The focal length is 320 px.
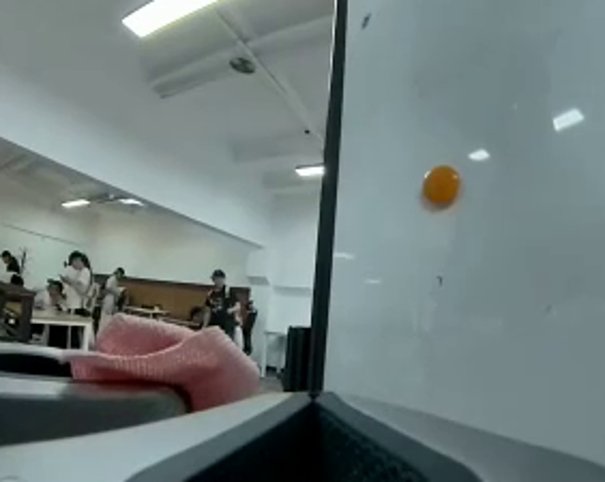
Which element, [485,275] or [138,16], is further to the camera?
[138,16]

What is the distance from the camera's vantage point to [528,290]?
0.565 feet

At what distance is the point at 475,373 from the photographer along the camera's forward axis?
18.5 cm

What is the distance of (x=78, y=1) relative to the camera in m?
2.191

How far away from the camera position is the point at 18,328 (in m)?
2.292

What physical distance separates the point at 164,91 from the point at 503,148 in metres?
3.824

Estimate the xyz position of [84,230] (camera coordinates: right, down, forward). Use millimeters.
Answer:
(-4393, -205, 5890)

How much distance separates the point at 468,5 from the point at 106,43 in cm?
371.8

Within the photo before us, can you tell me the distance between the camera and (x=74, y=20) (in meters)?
2.383

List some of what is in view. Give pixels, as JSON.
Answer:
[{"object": "cloth", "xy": [172, 356]}]

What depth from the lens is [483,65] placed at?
0.724 ft

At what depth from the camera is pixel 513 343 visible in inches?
6.75

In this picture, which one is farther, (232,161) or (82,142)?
(232,161)

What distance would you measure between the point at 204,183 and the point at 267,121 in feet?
3.619

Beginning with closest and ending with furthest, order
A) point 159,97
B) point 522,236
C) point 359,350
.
point 522,236, point 359,350, point 159,97

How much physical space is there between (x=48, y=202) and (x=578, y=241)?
7.659 metres

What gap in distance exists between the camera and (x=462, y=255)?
8.26 inches

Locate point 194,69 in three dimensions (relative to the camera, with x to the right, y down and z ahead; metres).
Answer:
(-1.105, -1.732, 2.979)
